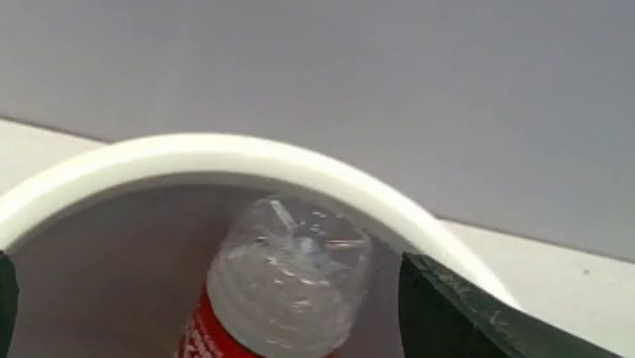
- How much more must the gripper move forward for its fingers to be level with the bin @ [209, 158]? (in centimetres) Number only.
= 9.9
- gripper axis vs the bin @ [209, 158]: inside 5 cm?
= No
